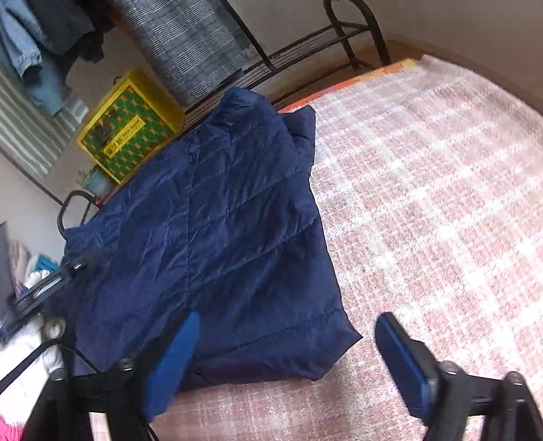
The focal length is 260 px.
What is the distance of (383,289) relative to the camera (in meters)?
0.155

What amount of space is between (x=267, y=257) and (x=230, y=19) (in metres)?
0.826

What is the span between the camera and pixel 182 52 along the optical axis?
0.580m

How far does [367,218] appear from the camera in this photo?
19.2 centimetres

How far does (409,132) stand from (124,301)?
1.120 feet

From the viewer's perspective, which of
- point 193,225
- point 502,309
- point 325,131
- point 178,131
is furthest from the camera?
point 178,131

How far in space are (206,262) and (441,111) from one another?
27.4cm

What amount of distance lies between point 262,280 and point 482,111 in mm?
268

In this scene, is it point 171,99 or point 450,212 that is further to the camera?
point 171,99

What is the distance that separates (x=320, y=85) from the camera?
1.042 meters

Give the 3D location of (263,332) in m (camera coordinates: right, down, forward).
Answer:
(-0.005, 0.065, 0.143)

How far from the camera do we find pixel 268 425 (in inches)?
5.31

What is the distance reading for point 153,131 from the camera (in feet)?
2.659

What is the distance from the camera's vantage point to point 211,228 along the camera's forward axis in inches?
8.99

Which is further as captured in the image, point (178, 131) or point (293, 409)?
point (178, 131)

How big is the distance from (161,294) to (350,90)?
1.125ft

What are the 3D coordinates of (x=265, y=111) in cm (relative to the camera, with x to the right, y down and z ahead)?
(-0.8, -13.4, 30.5)

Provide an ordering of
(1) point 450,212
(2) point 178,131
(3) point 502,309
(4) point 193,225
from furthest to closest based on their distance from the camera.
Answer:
1. (2) point 178,131
2. (4) point 193,225
3. (1) point 450,212
4. (3) point 502,309

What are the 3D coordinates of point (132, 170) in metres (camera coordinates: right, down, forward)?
(-0.533, -0.197, 0.898)

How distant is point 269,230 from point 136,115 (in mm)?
812

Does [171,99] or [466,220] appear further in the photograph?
[171,99]

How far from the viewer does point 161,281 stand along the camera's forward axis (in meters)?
0.225

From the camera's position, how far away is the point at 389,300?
0.148m
